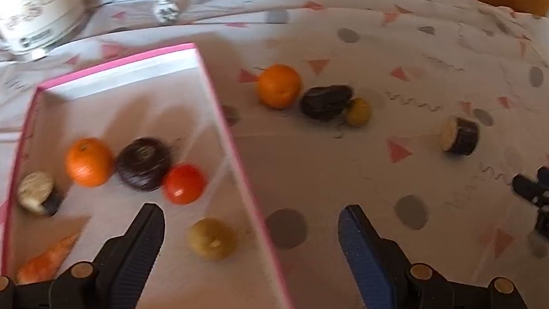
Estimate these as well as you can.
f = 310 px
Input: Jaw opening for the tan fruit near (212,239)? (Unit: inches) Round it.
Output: Approximately 1 inch
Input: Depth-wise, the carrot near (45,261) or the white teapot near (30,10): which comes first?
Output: The carrot
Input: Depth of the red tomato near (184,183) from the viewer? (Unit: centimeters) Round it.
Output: Approximately 21 centimeters
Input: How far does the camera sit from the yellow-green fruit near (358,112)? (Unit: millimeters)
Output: Approximately 267 millimeters
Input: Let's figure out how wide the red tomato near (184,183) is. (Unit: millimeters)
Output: Approximately 28 millimeters
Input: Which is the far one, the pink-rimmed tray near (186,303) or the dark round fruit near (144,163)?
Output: The dark round fruit
